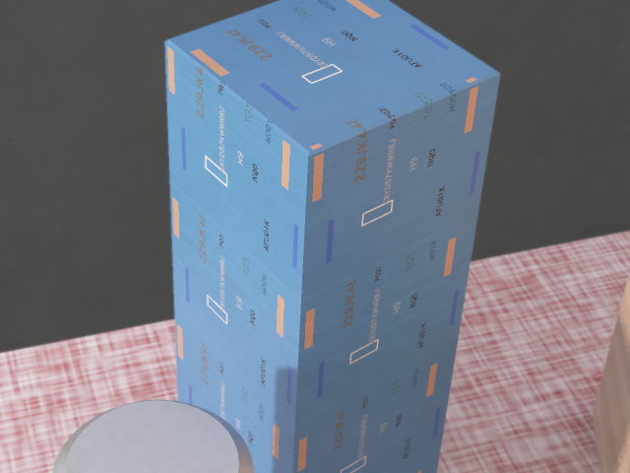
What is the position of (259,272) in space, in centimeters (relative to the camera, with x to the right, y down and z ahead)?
(-1.7, 1.1, 39.2)

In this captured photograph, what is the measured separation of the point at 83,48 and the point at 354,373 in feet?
1.682

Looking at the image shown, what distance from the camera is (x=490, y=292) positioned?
59.7cm

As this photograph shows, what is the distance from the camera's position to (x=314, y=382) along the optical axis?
40.5 centimetres

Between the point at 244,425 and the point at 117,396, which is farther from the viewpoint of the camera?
the point at 117,396

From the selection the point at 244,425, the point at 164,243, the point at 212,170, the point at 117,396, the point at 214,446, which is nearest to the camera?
the point at 214,446

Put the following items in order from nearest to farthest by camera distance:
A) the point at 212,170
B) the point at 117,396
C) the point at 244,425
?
the point at 212,170 < the point at 244,425 < the point at 117,396

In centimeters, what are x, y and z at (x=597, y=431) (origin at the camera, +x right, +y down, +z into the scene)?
(11.5, 7.9, 53.1)

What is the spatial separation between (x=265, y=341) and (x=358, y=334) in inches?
1.15

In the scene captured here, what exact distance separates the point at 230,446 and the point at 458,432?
0.204 meters

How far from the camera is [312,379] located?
1.324 feet

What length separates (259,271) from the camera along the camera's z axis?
0.391m

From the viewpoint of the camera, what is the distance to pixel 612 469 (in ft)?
1.634

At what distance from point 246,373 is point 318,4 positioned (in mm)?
121

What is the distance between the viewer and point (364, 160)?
360 mm

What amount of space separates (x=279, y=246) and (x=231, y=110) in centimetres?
4.1

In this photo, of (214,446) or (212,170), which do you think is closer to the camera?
(214,446)

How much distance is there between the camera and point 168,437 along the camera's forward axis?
348 mm

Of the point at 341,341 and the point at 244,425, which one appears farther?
the point at 244,425

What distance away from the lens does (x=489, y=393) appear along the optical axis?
21.61 inches

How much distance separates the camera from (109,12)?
0.861m

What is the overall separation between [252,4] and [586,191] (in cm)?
37.6

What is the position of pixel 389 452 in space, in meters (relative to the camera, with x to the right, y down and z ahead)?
(0.026, 0.076, 0.461)
